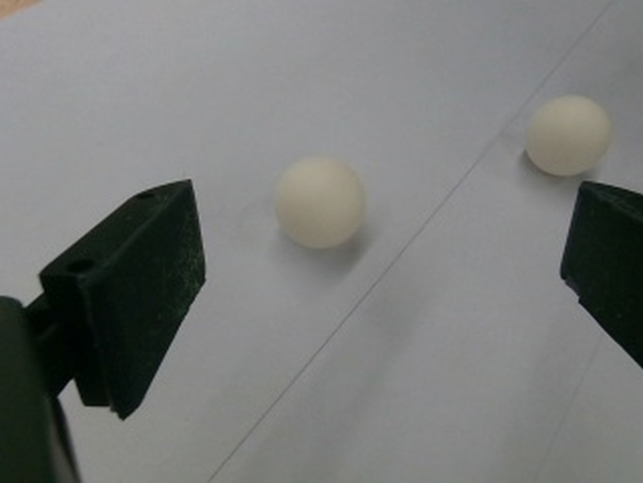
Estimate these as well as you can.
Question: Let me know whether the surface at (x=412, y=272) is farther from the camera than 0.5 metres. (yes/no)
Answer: no

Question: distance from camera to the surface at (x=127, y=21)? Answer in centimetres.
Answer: approx. 30.0 centimetres

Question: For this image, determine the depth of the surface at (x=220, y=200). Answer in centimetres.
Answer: approx. 21.9 centimetres

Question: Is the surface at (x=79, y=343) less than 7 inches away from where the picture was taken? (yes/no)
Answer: yes

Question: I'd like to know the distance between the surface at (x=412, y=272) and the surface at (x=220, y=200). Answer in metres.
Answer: approx. 0.100 metres

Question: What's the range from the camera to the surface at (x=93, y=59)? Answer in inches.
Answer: approx. 11.0 inches

